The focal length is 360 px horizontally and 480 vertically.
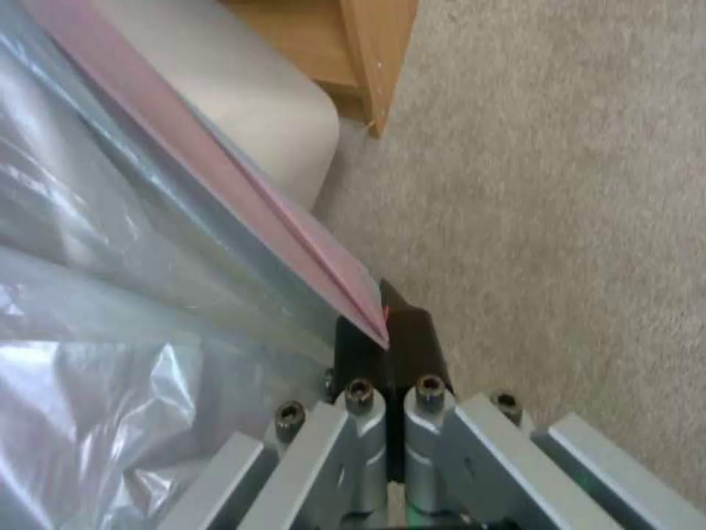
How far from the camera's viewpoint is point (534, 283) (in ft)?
1.27

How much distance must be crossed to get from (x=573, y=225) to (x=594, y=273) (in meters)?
0.04

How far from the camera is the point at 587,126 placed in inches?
16.41

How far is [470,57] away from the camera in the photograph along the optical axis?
47.3cm

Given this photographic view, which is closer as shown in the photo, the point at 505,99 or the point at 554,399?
the point at 554,399

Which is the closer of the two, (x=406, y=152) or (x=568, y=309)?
(x=568, y=309)

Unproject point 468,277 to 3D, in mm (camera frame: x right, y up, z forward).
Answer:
(129, -10, 402)

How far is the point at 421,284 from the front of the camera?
16.12 inches

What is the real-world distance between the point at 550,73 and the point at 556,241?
0.561 feet

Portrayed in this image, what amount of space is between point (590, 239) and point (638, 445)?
0.519 ft

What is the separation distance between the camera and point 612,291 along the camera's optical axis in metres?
0.37

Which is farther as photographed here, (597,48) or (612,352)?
(597,48)

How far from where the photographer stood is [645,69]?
1.377ft

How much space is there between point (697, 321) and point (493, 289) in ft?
0.62

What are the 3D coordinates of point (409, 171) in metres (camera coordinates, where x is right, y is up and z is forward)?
(0.071, 0.089, 0.451)

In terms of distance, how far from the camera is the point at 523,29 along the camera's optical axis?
0.47 meters

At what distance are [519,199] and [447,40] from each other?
0.656 ft

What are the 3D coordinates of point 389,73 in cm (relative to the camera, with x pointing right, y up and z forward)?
(4.6, 18.6, 46.0)

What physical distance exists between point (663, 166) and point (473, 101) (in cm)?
21.5

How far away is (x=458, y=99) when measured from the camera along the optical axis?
0.46 metres

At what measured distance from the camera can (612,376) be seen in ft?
1.14
